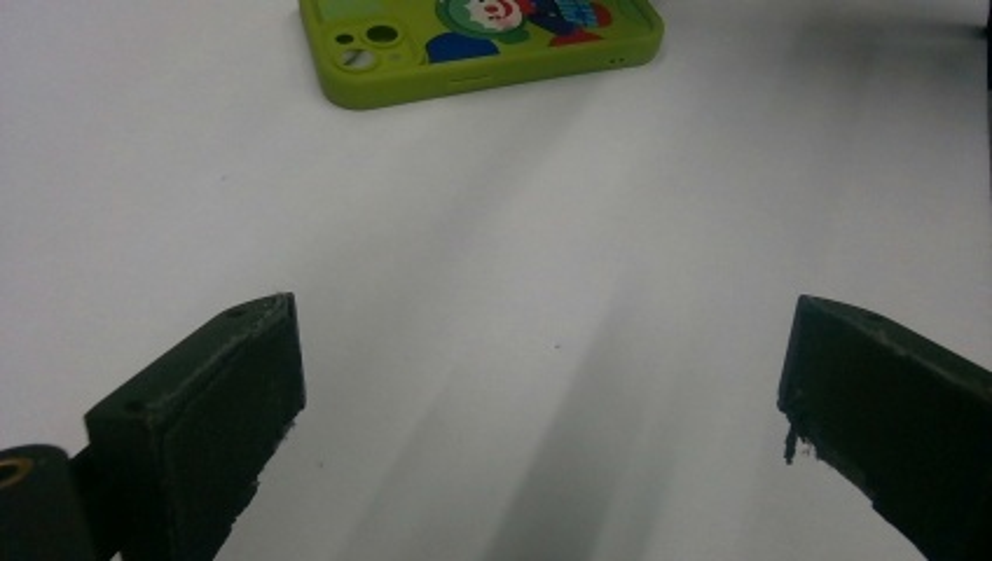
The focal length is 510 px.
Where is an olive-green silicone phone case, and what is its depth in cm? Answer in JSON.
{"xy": [401, 52], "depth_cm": 20.1}
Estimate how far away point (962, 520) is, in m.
0.062
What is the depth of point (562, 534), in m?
0.128
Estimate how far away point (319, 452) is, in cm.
13.2
